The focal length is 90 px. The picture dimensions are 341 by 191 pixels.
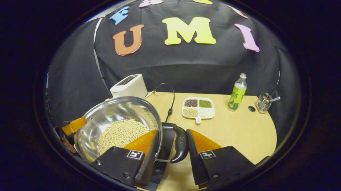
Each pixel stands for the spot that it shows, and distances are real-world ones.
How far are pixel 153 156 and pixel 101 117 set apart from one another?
9.65 inches

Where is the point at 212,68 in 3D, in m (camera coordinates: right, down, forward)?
(0.283, -0.234, 0.506)

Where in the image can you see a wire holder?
[263,102]

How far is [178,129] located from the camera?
0.436ft

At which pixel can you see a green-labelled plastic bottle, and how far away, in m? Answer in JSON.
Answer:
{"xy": [237, 93], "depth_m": 0.295}

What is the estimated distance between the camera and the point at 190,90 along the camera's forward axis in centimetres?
64.7

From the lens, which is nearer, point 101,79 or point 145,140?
point 145,140

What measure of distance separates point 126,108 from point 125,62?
551 millimetres

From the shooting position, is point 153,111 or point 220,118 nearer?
point 153,111

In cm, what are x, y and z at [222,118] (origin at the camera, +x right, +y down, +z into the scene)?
(23.9, 11.0, 33.6)

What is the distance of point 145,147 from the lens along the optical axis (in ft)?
0.273

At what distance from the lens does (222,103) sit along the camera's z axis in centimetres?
41.9

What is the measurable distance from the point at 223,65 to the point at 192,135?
1.914ft

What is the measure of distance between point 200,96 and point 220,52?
380 millimetres

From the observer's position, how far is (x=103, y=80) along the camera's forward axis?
0.629 m

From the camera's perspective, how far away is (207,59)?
485 mm

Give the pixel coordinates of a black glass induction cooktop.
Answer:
(166, 135)

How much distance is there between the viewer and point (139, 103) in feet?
0.692

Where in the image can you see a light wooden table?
(239, 132)

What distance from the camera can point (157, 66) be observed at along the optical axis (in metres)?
0.578

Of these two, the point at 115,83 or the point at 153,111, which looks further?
the point at 115,83
